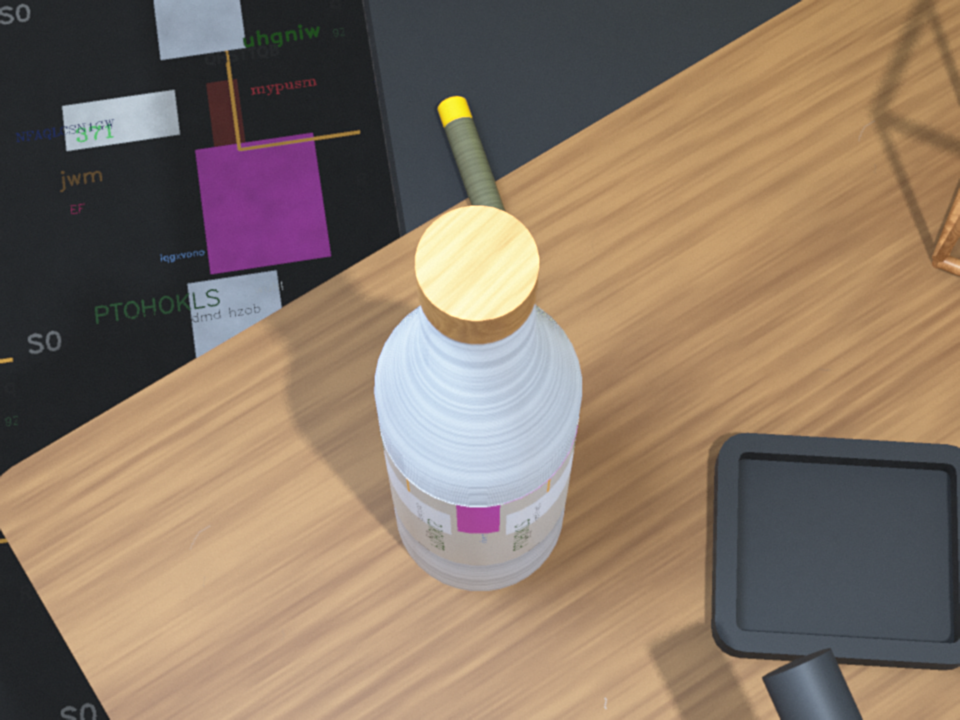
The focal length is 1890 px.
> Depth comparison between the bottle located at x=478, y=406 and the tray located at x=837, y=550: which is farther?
the tray
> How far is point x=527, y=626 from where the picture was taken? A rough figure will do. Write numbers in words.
six hundred sixty-one millimetres
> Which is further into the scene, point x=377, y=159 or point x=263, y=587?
point x=377, y=159
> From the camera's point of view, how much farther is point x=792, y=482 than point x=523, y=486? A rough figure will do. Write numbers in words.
one hundred twenty-eight millimetres
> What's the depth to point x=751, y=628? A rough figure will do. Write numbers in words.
six hundred fifty-eight millimetres
